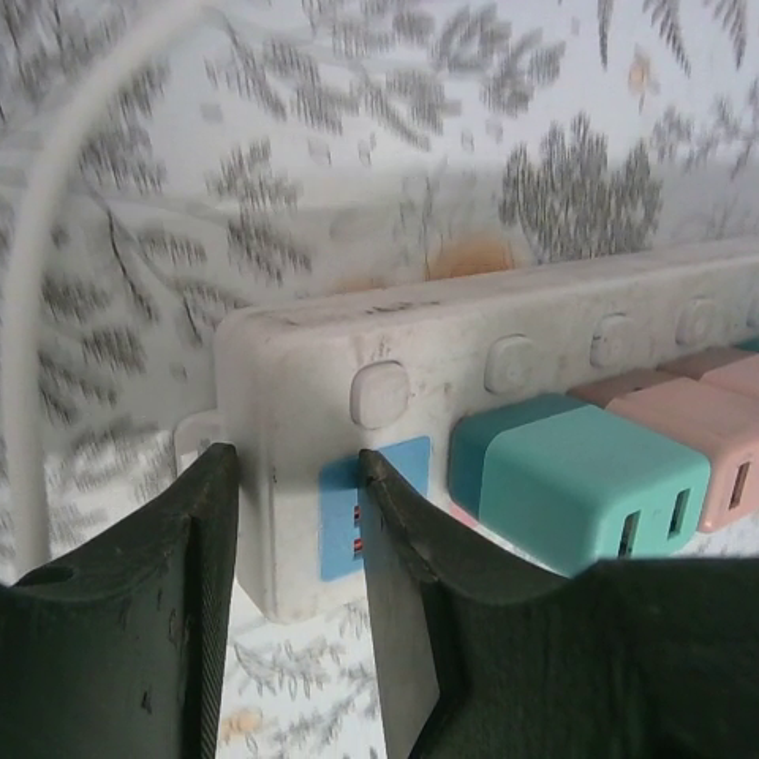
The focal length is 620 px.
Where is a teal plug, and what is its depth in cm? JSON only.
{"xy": [566, 478], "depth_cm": 13.3}
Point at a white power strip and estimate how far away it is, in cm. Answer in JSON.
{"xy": [331, 378], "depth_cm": 13.6}
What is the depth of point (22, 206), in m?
0.125
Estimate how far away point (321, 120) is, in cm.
15.1
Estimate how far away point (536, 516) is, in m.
0.139
